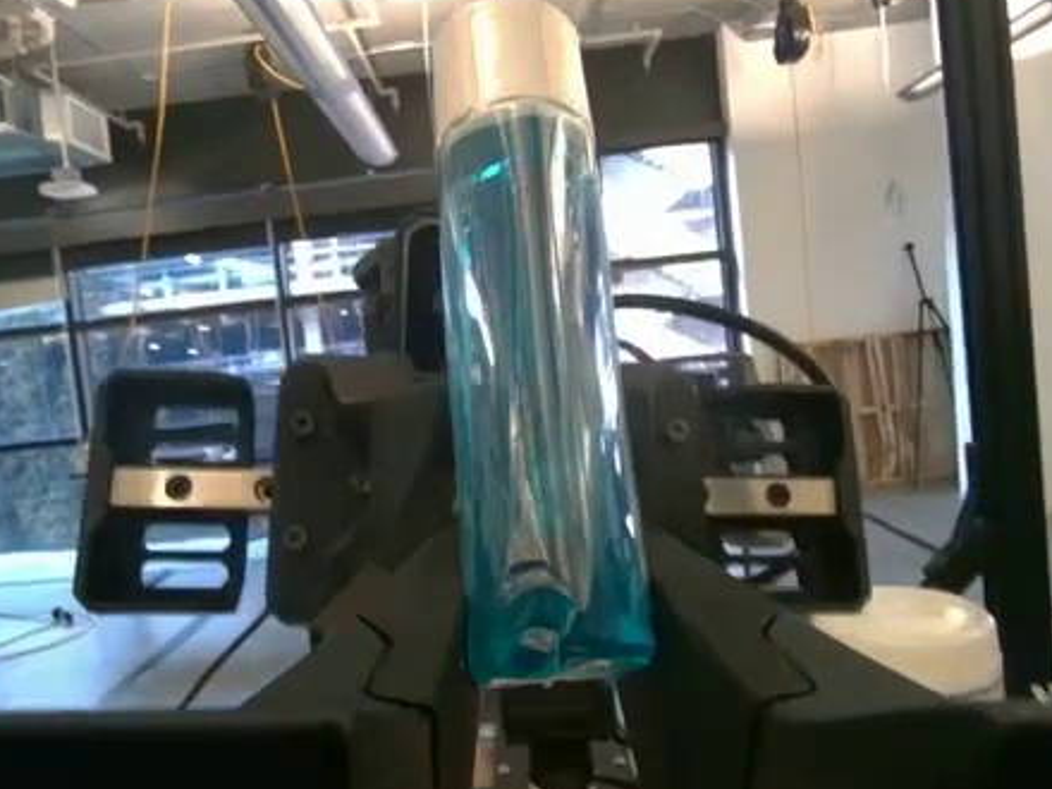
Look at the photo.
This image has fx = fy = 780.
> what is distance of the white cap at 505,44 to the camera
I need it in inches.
Roughly 4.0 inches from the viewpoint.
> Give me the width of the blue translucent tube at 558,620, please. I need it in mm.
I'd put it at 19 millimetres.
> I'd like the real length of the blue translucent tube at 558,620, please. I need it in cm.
Best guess, 6.7 centimetres.
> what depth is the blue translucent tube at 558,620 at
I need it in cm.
It's 7.9 centimetres away.
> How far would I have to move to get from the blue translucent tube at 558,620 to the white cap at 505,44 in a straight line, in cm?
Approximately 7.2 centimetres.
